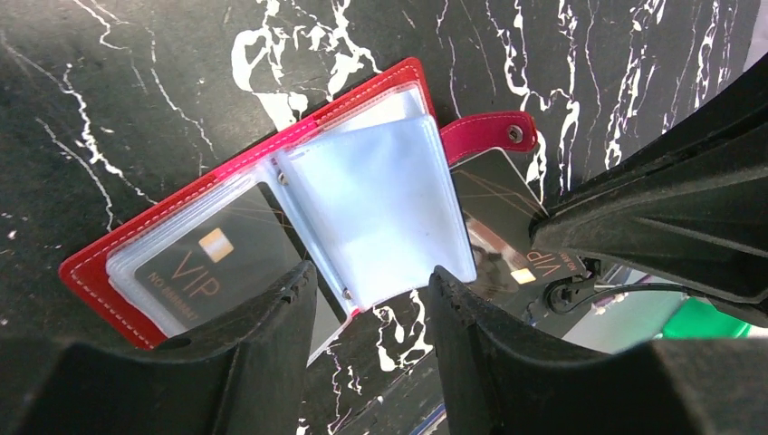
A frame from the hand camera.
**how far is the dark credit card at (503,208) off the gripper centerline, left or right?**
Probably 5.3 cm right.

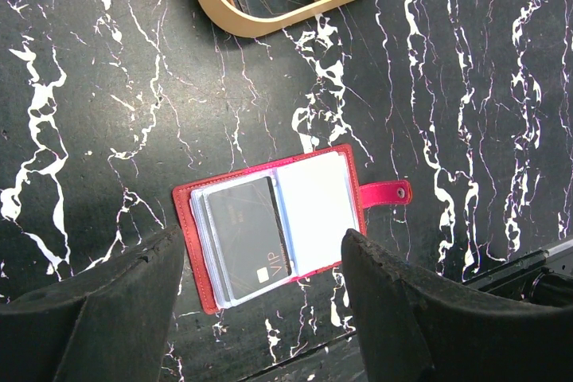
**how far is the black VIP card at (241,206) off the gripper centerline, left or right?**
Probably 1.7 cm left.

